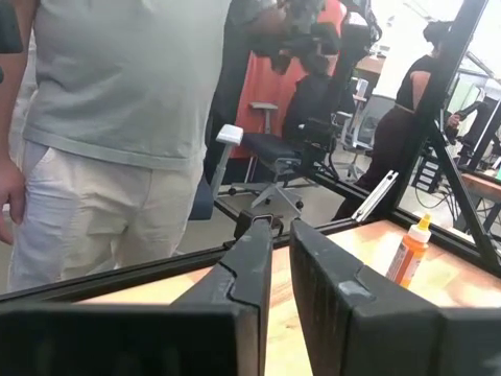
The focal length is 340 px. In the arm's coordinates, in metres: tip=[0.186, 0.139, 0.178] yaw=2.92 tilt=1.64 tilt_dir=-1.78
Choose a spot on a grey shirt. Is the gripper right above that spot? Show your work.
Grey shirt: at (120, 73)
Where the gripper would land: below the picture
Gap right in the picture ≈ -0.187 m
Gap up in the picture ≈ 0.365 m
Picture right, in the arm's axes = (cos(yaw), sin(yaw)) = (cos(2.92), sin(2.92)) = (-0.976, 0.220)
Picture up, in the arm's axes = (-sin(yaw), cos(yaw)) = (-0.220, -0.976)
Move = gap right × picture right + gap up × picture up = -0.187 × (-0.976, 0.220) + 0.365 × (-0.220, -0.976) = (0.102, -0.397) m
New position = tip + move = (0.186, 0.139) + (0.102, -0.397) = (0.288, -0.258) m
Length of the move = √(0.102² + (-0.397)²) = 0.410 m
Lined up (within 0.02 m)? 0.410 ≥ 0.02, so no
